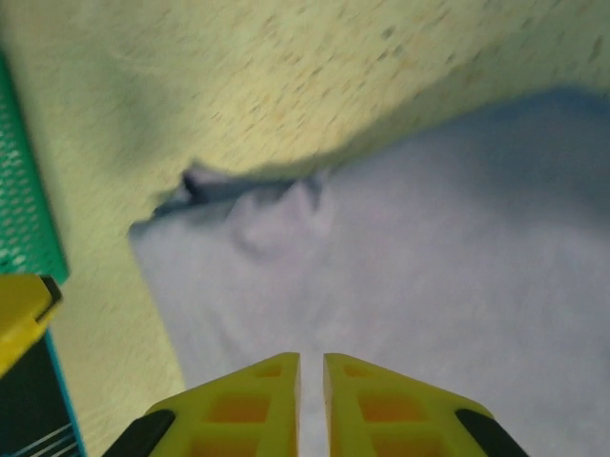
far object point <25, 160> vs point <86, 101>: point <25, 160>
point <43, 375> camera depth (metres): 0.61
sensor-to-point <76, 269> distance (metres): 0.43
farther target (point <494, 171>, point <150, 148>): point <150, 148>
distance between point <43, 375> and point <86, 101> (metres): 0.52
